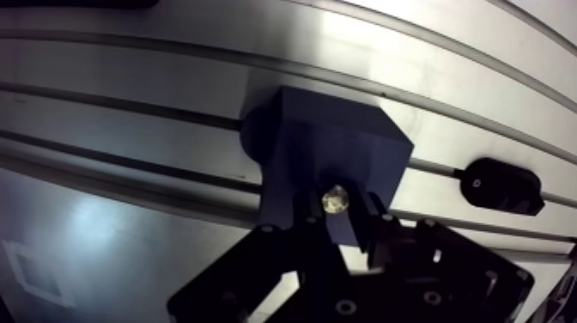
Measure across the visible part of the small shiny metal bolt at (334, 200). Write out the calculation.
True size ≈ 1.4 cm
Endpoints: (327, 191), (343, 211)
Apparent size = √((343 - 327)² + (211 - 191)²) = 26 px
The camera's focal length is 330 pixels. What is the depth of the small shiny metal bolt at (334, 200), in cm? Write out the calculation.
Depth = focal length · true size / apparent size = 330 · 1.4 / 26 = 17.8 cm
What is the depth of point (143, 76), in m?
0.223
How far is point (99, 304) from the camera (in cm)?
32.7
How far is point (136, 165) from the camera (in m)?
0.260
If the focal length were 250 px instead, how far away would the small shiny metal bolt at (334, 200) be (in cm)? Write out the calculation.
Depth = focal length · true size / apparent size = 250 · 1.4 / 26 = 13.5 cm
